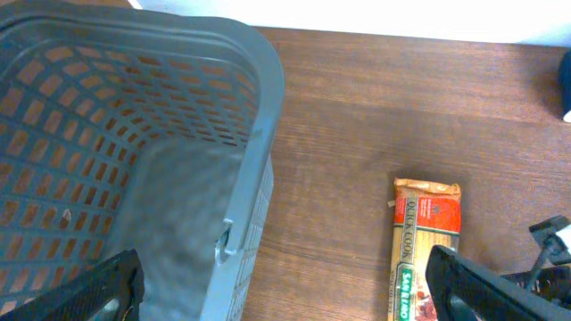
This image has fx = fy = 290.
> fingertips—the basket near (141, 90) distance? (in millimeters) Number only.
336
